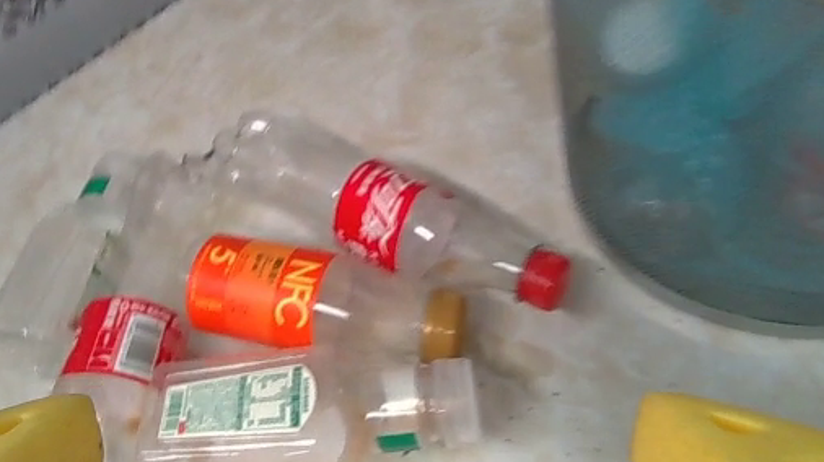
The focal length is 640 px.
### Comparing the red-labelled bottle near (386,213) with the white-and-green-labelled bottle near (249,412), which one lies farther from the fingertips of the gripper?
the red-labelled bottle

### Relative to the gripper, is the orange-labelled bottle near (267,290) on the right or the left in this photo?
left

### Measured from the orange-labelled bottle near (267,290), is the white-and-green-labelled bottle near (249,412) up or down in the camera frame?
down

